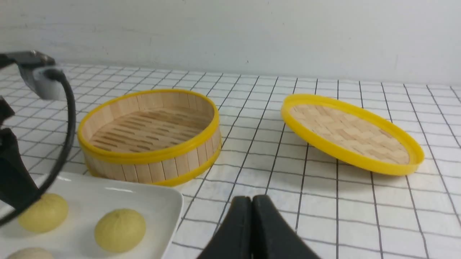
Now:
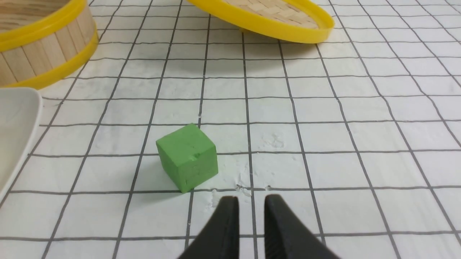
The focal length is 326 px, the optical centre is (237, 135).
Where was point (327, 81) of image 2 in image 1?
[413, 213]
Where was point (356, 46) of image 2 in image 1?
[445, 180]
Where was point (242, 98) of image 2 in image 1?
[334, 218]
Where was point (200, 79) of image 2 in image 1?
[298, 194]
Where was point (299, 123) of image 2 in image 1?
[383, 253]
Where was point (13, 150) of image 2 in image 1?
[160, 236]
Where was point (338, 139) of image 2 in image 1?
out of view
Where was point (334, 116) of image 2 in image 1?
[417, 250]
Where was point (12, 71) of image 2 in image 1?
[164, 172]
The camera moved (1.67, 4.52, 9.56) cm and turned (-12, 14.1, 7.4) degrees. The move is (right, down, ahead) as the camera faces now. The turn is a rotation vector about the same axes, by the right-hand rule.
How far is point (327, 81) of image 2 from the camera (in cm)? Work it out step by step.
Same point in image 1: (413, 213)
Lens distortion: small
Without the rotation = (413, 213) rotated by (12, -14.1, -7.4) degrees = (321, 124)
Parallax in y = 124 - 81 = 43 px
Pixels from centre = 124 - 135 = -11 px
Depth = (focal length * move down - pixels from centre * move ahead) / parallax = (326 * 4.52 - (-11) * 9.56) / 43 = (1473.52 - (-105.16)) / 43 = 1578.68 / 43 = 36.7 cm
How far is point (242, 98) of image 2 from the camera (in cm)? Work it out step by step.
Same point in image 1: (334, 218)
Lens distortion: small
Without the rotation = (334, 218) rotated by (12, -14.1, -7.4) degrees = (254, 139)
Parallax in y = 139 - 98 = 41 px
Pixels from centre = 139 - 135 = 4 px
Depth = (focal length * move down - pixels from centre * move ahead) / parallax = (326 * 4.52 - 4 * 9.56) / 41 = (1473.52 - 38.24) / 41 = 1435.28 / 41 = 35.0 cm
